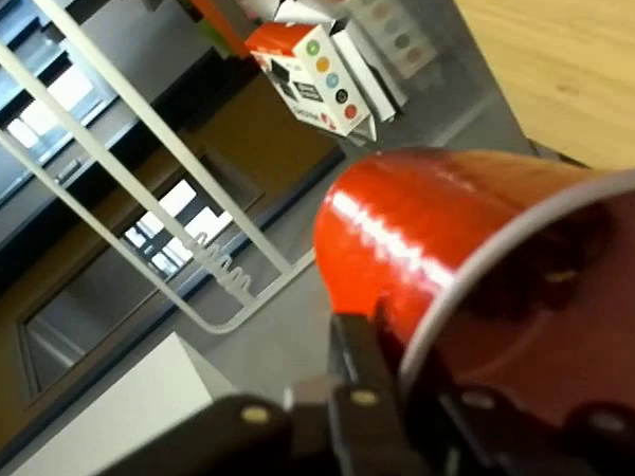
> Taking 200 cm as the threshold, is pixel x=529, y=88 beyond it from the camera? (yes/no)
No.
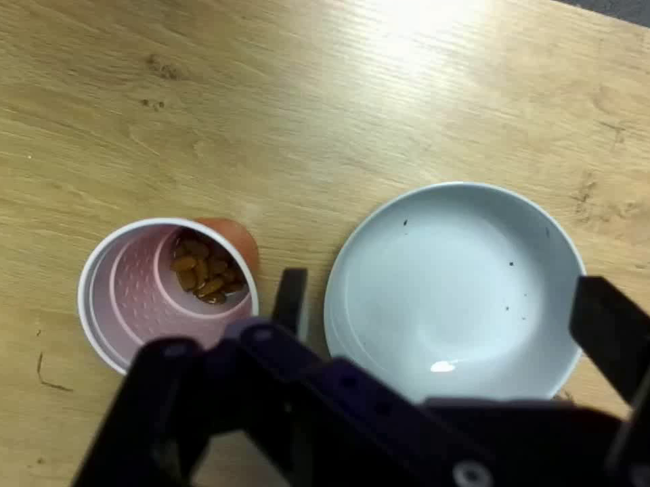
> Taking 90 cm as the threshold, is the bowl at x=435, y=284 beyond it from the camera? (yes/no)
No.
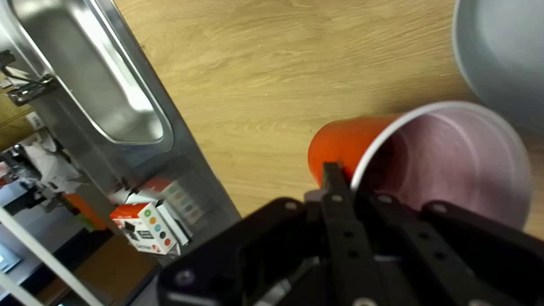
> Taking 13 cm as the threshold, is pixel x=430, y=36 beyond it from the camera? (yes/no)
Yes.
